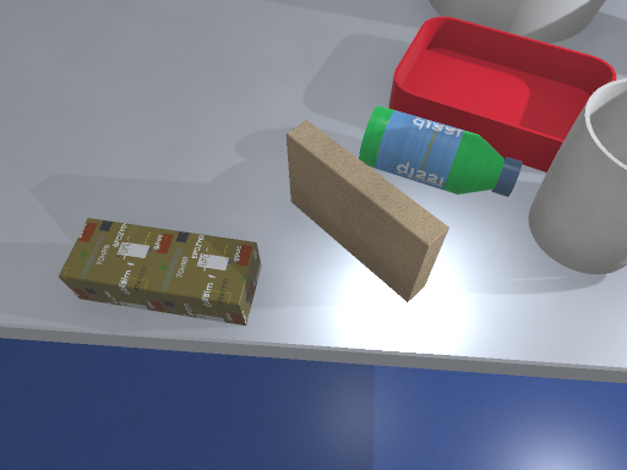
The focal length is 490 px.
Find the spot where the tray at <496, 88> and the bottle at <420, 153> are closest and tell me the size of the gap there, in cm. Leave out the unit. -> 2.0
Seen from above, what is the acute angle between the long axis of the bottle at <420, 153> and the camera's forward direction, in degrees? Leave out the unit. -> 66
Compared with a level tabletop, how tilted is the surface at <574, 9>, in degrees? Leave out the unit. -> 83
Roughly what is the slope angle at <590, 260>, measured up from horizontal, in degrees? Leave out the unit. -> 85
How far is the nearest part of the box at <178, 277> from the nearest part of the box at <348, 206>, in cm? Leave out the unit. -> 5.8
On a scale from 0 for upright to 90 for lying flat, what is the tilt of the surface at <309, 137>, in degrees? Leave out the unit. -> 90
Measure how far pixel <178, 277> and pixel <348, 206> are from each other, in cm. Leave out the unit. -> 12.7
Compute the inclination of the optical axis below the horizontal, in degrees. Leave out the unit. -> 58
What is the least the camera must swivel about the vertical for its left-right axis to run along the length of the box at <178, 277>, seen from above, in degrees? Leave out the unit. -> 10
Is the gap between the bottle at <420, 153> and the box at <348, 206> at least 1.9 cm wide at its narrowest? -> Yes
